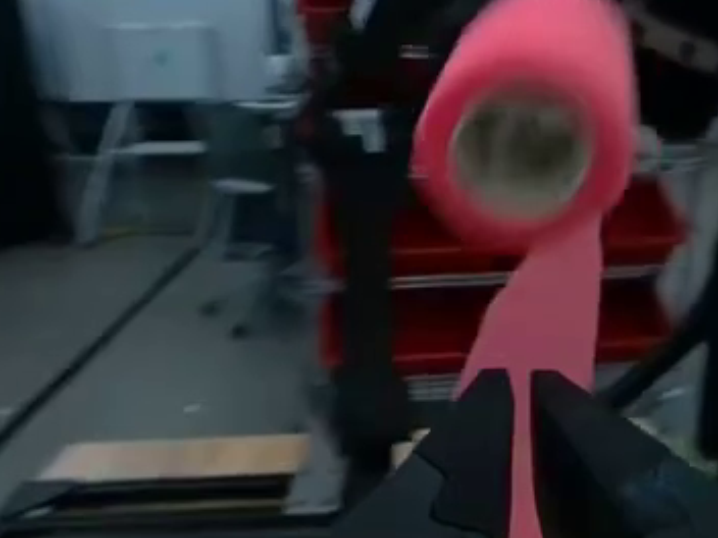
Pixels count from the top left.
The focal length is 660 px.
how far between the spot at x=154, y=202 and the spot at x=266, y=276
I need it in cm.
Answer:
I'd say 161.4 centimeters.
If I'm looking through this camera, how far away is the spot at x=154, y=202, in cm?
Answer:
About 496.3 centimeters from the camera.
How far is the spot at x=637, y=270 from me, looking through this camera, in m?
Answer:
The camera is 1.878 meters from the spot at x=637, y=270.
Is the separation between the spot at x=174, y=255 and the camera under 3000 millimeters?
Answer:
nope
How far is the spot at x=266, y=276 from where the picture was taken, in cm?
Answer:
Maybe 374.5 centimeters.
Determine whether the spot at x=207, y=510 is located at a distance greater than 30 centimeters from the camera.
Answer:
yep
